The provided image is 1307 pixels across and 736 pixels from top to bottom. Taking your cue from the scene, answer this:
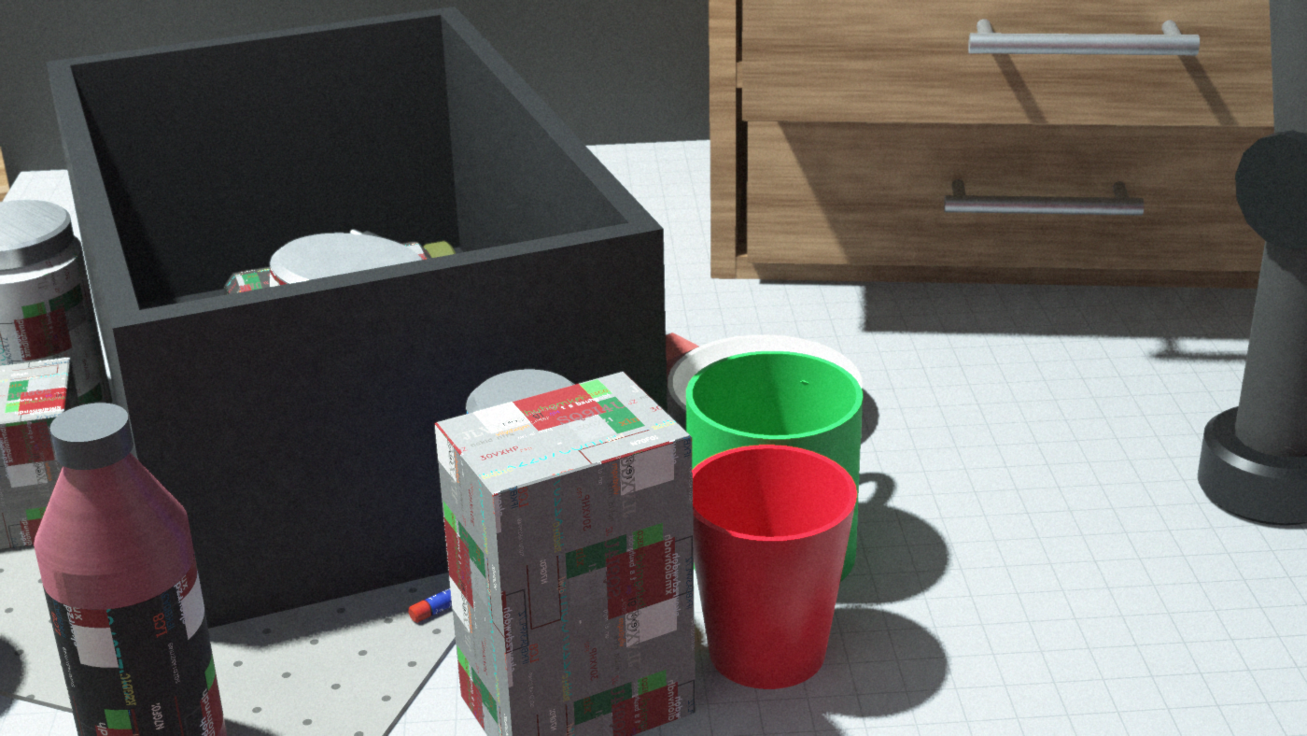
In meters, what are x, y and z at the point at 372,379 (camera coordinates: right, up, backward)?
(-0.133, -0.006, -0.837)

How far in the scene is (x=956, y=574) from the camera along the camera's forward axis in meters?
0.90

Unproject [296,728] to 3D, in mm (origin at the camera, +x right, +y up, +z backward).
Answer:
(-162, -163, -801)

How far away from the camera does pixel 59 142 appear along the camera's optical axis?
137.6cm

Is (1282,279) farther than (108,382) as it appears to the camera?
No

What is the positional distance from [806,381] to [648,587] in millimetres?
191

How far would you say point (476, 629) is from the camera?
770mm

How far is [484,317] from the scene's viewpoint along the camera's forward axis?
84.3 cm

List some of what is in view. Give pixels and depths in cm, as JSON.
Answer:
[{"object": "bottle", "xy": [123, 588], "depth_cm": 70.9}, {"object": "cup", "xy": [769, 577], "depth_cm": 78.0}]

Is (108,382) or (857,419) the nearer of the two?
(857,419)

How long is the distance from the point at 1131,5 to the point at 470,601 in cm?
50.2

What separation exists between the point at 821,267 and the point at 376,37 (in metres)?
0.33

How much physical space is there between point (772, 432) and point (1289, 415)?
26.5 centimetres

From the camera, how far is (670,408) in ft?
3.44

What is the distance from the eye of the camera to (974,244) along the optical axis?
1.16 metres

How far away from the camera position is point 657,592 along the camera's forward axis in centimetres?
76.5

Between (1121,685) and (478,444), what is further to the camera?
(1121,685)

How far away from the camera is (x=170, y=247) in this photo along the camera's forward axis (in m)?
1.16
